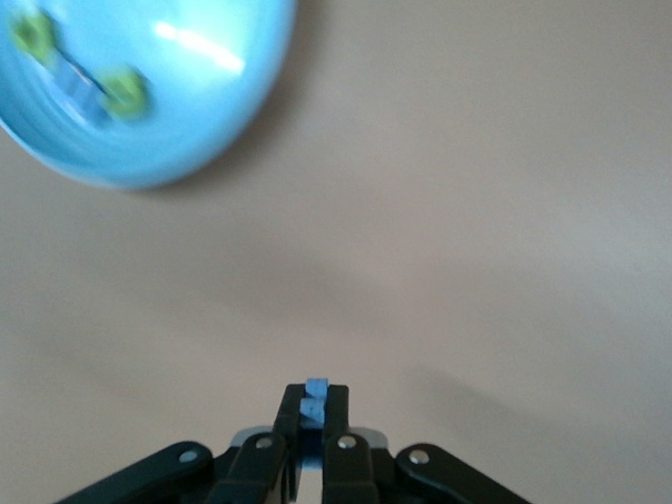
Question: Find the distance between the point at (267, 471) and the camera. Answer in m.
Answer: It's 0.101 metres away.

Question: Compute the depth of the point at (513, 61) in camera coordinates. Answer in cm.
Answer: It's 20.1 centimetres away.

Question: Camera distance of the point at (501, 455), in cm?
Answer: 22.7 centimetres from the camera.

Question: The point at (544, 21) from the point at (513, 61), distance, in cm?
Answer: They're about 2.1 centimetres apart.

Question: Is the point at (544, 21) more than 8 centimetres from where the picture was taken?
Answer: yes

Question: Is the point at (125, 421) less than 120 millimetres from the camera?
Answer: no

